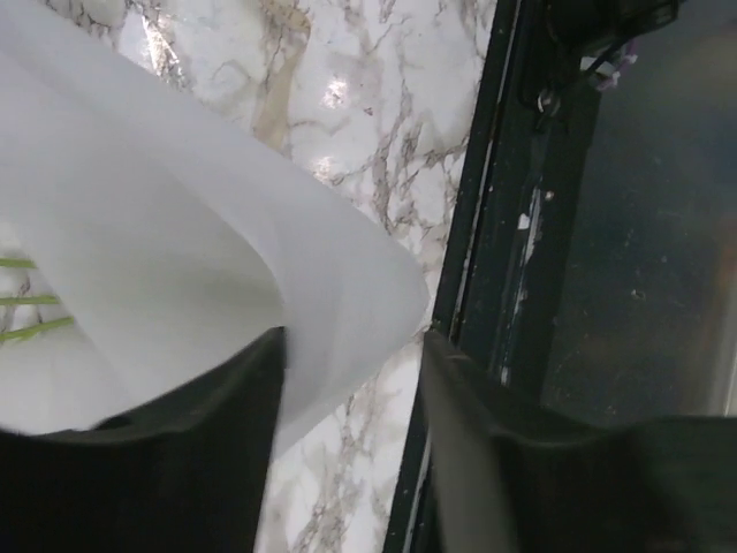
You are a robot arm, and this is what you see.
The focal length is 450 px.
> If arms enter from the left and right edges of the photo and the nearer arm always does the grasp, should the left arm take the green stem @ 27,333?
yes
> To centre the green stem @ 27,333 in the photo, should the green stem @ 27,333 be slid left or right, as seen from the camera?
right
